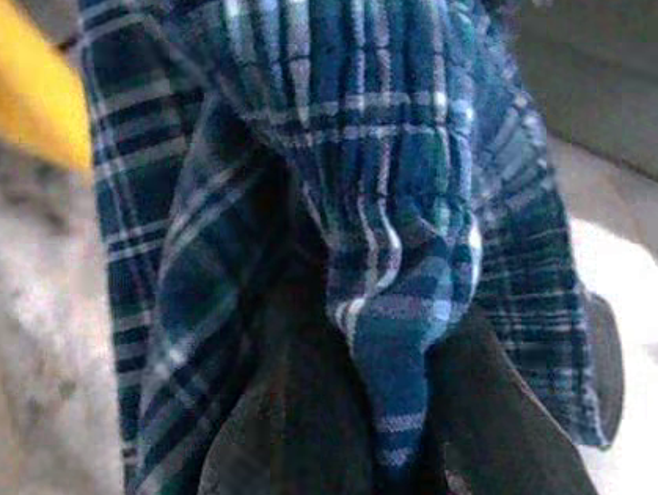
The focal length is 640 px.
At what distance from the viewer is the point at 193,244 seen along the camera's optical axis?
0.087 metres

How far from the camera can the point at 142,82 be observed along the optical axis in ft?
0.321

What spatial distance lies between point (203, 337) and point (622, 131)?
0.928 m

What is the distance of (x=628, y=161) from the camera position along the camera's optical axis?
0.927m

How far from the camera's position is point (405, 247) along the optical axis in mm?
63

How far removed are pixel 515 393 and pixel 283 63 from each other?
3.9 centimetres

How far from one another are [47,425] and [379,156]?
823 mm

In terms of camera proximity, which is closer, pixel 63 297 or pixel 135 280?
pixel 135 280

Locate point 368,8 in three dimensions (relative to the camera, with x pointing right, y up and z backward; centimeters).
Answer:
(0.4, 2.3, -6.2)

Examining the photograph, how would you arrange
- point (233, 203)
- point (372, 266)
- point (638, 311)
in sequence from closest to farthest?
point (372, 266)
point (233, 203)
point (638, 311)

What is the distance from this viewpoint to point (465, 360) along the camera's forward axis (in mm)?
63

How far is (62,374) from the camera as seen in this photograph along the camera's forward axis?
0.804 meters

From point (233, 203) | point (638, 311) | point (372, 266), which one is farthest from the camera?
point (638, 311)

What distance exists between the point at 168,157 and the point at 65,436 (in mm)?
768

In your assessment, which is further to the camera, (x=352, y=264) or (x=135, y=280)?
(x=135, y=280)

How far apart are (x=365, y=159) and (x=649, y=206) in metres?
1.003

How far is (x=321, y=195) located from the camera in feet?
0.215

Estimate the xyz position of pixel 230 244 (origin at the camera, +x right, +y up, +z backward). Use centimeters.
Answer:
(-1.3, 0.0, -8.6)

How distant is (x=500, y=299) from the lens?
0.342 feet

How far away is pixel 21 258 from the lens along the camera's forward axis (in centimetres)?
89.0

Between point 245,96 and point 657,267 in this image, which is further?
point 657,267

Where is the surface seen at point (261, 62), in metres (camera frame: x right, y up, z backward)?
(-0.007, 0.018, -0.063)
